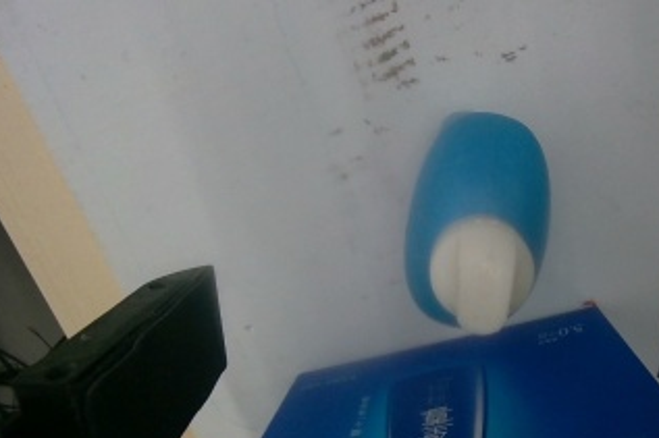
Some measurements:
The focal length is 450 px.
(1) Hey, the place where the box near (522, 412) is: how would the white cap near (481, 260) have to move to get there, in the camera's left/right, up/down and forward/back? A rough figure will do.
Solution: 2 inches right, 3 inches down, 5 inches forward
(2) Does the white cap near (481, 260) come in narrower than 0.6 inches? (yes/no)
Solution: no
